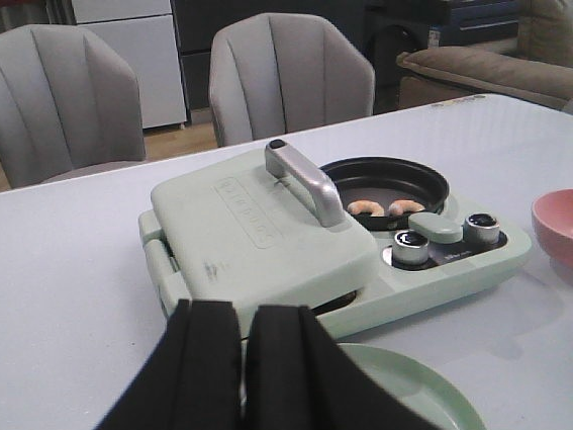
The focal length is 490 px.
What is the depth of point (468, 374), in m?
0.431
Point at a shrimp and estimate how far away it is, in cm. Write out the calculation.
Position in the image: (401, 206)
Endpoints: (389, 209), (419, 203)
Size in pixels = √((419 - 389)² + (209 - 203)²) = 31 px
Physical size ≈ 3.6 cm
Distance from the camera = focal length · physical size / size in pixels = 490 · 3.6 / 31 = 56.9 cm
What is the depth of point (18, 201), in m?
0.807
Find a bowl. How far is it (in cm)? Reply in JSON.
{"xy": [554, 207], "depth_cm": 56.2}
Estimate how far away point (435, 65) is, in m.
1.773
